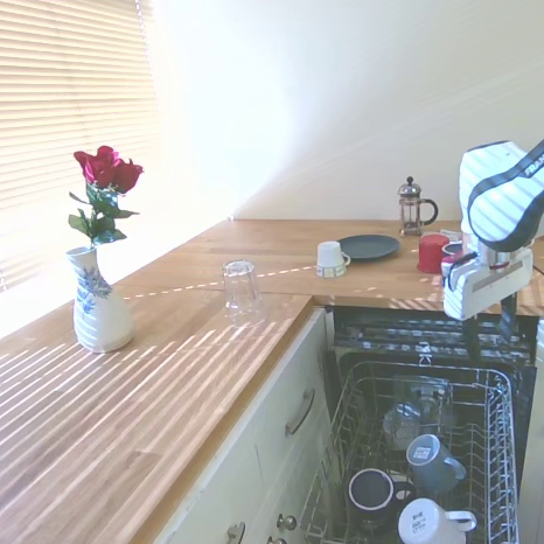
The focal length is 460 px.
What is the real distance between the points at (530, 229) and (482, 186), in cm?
8.0
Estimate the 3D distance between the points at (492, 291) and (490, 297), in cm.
1.0
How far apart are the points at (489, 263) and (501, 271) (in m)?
0.06
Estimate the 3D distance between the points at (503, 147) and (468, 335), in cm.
30.2
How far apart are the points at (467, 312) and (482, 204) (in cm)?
20.1
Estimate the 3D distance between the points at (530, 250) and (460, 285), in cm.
17.0
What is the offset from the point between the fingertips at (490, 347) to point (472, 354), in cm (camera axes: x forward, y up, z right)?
-2.6, -0.8, -4.0
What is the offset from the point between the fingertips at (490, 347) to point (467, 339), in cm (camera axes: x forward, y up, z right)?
-3.6, 1.9, -5.1
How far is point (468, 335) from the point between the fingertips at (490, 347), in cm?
7.1
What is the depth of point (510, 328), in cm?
82.1
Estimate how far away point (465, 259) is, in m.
0.72
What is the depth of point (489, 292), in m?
0.75
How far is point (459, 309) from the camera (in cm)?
71.2
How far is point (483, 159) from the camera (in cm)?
67.0
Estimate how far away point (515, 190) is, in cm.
55.5
